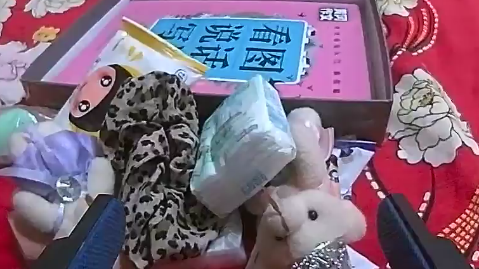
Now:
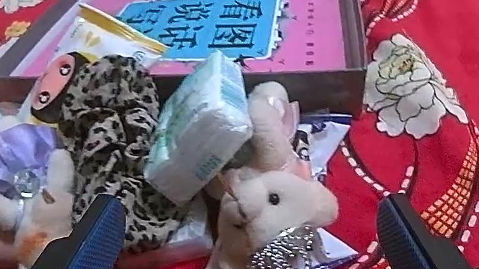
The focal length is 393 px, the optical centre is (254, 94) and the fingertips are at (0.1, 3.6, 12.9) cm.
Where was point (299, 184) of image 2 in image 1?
[334, 203]
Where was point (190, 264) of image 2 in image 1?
out of view
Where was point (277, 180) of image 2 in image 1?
[315, 198]
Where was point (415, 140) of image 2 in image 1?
[433, 168]
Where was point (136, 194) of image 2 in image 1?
[179, 205]
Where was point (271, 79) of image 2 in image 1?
[304, 105]
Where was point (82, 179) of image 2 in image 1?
[128, 188]
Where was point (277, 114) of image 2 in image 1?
[314, 138]
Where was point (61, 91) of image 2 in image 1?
[102, 101]
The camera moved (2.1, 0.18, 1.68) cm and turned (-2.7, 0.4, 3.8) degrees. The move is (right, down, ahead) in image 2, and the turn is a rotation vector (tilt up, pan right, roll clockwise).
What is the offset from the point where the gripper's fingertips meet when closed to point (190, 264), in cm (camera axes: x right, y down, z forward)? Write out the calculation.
Match in image 1: out of view, so can't triangulate
Depth ≈ 18.5 cm
Right of the camera ≈ -3.2 cm
Down from the camera ≈ 8.7 cm
Offset = (right, down, depth) - fingertips = (-3.2, 8.7, 18.5) - (0.1, 3.6, 12.9) = (-3.3, 5.1, 5.6) cm
Would the fingertips close on that exact spot? no
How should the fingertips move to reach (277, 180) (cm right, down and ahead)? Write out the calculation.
Match in image 1: (315, 198)
Lens distortion: small
With the camera's turn undone = (315, 198) rotated by (2.7, -0.4, -3.8) degrees = (318, 174)
Parallax in x = 318 - 277 = 41 px
Pixels from centre = 318 - 254 = 64 px
Depth = (focal length · move right - pixels from centre · move ahead) / parallax = (393 · 2.1 - 64 · 1.68) / 41 = (825.3 - 107.52) / 41 = 717.78 / 41 = 17.5 cm
Right of the camera = (x - centre x) · depth / focal length = (277 - 254) · 17.5 / 393 = 1.0 cm
Down from the camera = (y - centre y) · depth / focal length = (180 - 94) · 17.5 / 393 = 3.8 cm
Offset = (right, down, depth) - fingertips = (1.0, 3.8, 17.5) - (0.1, 3.6, 12.9) = (0.9, 0.2, 4.6) cm
Would the fingertips close on that exact spot? no
